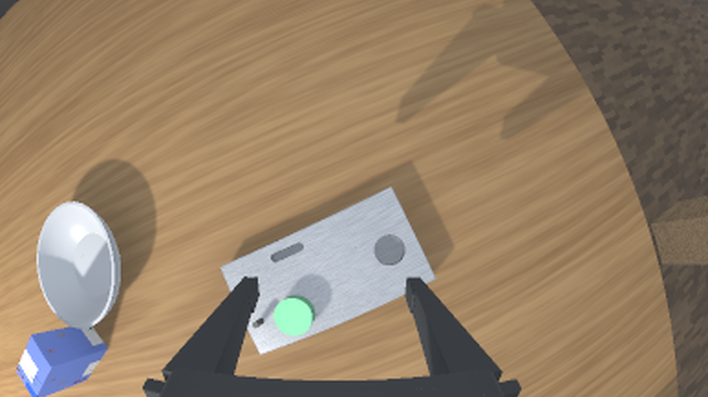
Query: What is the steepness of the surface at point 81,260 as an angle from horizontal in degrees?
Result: 2
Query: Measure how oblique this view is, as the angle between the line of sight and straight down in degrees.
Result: 7
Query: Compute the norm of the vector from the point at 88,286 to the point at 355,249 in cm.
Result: 26.0
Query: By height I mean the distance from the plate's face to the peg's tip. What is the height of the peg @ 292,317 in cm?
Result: 1.3
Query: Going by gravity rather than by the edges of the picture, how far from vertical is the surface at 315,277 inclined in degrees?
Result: 90
